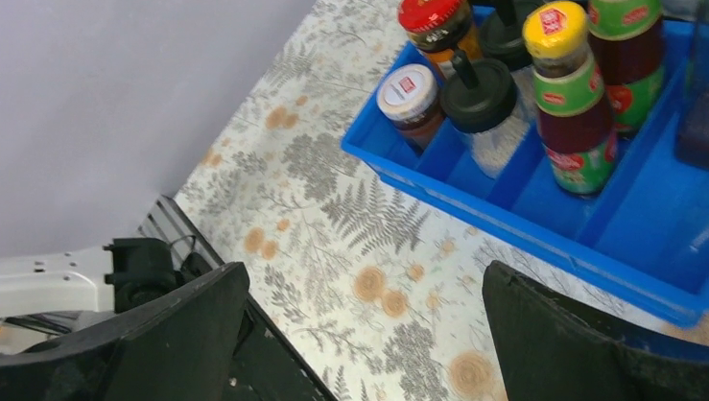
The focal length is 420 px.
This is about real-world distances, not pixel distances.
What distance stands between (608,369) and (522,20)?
1.133 feet

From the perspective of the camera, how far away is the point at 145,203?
786 millimetres

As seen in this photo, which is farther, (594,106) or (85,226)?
(85,226)

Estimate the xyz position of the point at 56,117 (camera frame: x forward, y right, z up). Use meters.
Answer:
(0.650, -0.459, 0.127)

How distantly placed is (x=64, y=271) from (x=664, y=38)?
591 millimetres

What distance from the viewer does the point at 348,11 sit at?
0.717 metres

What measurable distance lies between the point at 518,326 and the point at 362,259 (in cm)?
37.4

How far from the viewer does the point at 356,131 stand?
0.455 meters

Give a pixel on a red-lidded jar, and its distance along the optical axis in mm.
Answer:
(434, 13), 377 mm

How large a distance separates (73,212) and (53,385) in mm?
790

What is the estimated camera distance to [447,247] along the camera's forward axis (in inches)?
16.82

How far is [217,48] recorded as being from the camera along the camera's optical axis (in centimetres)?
75.1

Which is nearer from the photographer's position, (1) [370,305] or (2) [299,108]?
(1) [370,305]

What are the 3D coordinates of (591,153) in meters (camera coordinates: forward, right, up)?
(0.303, 0.176, 0.035)

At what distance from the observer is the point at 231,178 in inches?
27.36

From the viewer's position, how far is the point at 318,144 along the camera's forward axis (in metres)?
0.612

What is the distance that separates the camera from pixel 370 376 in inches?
16.22

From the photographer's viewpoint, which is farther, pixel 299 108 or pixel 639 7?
pixel 299 108
